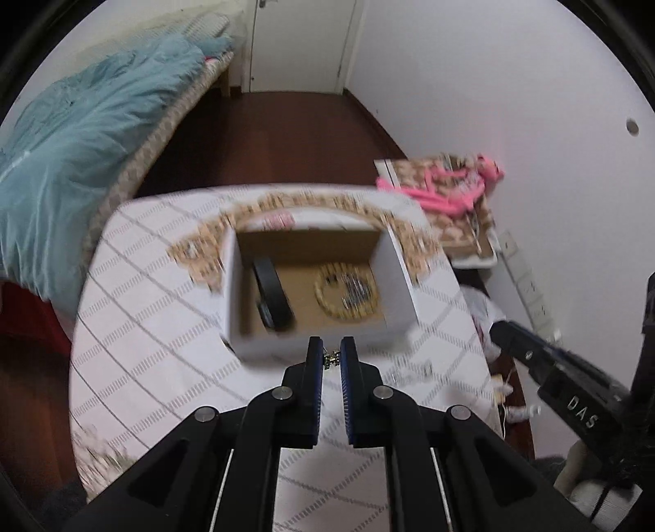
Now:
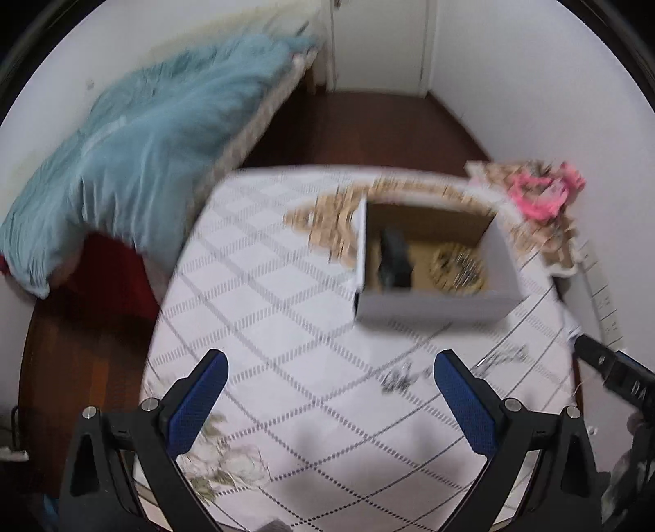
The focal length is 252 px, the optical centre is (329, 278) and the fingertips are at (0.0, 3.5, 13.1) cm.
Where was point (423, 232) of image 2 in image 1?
[304, 256]
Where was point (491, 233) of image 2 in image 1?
[381, 248]
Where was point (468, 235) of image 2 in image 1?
[356, 253]
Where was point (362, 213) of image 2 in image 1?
[228, 248]
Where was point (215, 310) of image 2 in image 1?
[114, 357]
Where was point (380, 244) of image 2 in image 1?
[255, 275]
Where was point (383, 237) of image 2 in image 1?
[255, 270]
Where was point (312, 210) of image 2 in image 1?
[193, 240]
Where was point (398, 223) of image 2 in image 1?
[273, 250]
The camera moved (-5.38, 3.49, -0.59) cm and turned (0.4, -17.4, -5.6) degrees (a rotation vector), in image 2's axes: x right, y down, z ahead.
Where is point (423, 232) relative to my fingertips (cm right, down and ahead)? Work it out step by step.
In image 1: (304, 256)
Lens distortion: too large to triangulate
Estimated depth ~ 30.3 cm
Right of the camera ~ 12.1 cm
Down from the camera ~ -5.8 cm
From the fingertips = (right, down, depth) - fingertips = (12.1, -5.8, 30.3) - (0.0, 3.5, 13.1) = (12.1, -9.3, 17.2) cm
If I closed now, would that point be between the fingertips? no
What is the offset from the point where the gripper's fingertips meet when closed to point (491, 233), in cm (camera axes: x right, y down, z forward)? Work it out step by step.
In image 1: (381, 248)
Lens distortion: too large to triangulate
Estimated depth ~ 26.9 cm
Right of the camera ~ 20.6 cm
Down from the camera ~ -5.7 cm
From the fingertips = (right, down, depth) - fingertips = (20.6, -5.7, 26.9) - (0.0, 3.5, 13.1) = (20.6, -9.2, 13.8) cm
If I closed now, would that point be between the fingertips? no
